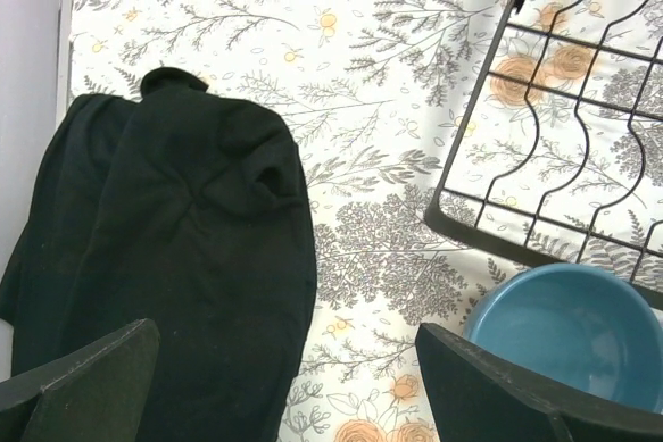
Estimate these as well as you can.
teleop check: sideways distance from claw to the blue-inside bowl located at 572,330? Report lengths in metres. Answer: Estimate: 0.180 m right.
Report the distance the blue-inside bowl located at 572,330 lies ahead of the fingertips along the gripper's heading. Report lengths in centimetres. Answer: 7.3 cm.
